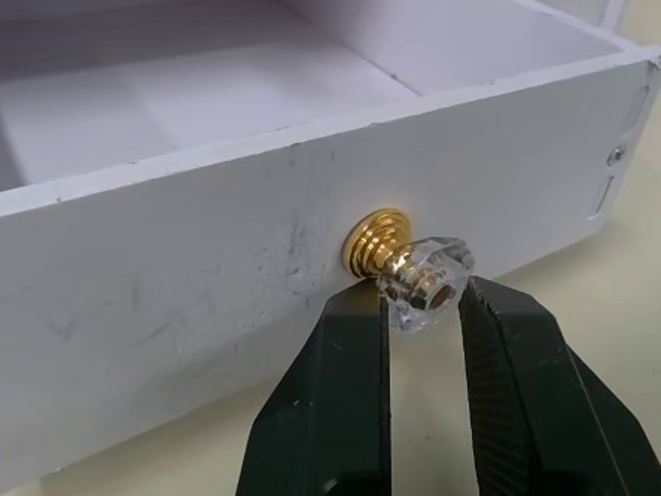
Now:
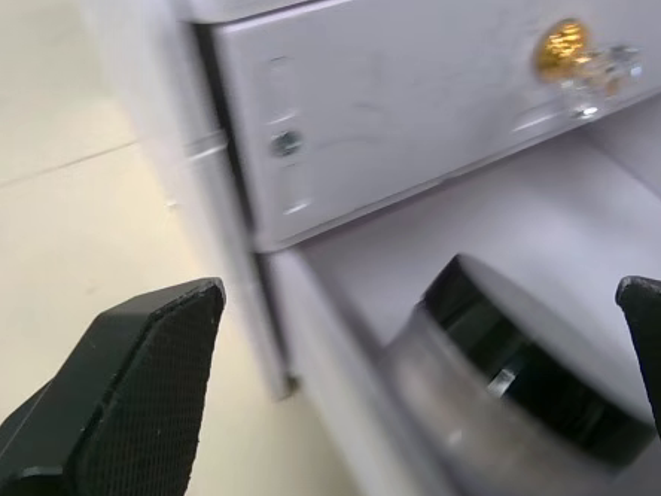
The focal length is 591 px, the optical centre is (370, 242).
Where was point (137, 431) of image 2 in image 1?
on the gripper
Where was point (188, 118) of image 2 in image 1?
out of view
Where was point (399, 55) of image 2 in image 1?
out of view
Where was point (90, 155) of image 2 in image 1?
out of view
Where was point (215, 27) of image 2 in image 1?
out of view
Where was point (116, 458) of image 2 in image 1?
on the gripper
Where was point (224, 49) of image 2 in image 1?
out of view
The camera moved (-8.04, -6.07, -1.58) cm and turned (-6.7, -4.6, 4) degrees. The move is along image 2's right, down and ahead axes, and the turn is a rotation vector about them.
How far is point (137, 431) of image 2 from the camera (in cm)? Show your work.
Same point in image 1: it moves with the camera, so can't triangulate
Depth by eye ≈ 6.7 cm
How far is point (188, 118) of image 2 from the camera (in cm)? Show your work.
Same point in image 1: out of view, so can't triangulate
Depth by eye ≈ 9.8 cm
